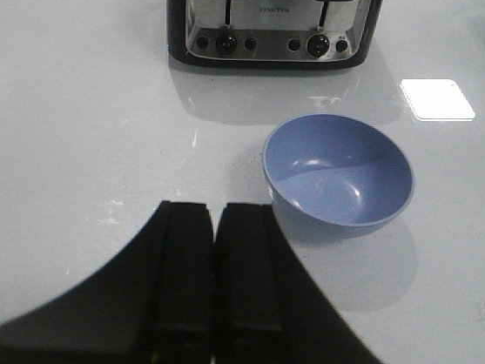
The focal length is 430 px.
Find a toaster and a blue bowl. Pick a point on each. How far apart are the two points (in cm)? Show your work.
Toaster: at (286, 8), depth ≈ 50.7 cm
Blue bowl: at (340, 178), depth ≈ 44.0 cm
Difference in the image plane ≈ 19.9 cm
Depth difference = 50.7 - 44.0 = 6.7 cm
Total distance = sqrt(difference in the image plane^2 + depth difference^2) = sqrt(19.9^2 + 6.7^2) = 21.0 cm
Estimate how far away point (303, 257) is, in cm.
38.6
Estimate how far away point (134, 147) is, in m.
0.472
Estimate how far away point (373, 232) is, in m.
0.404
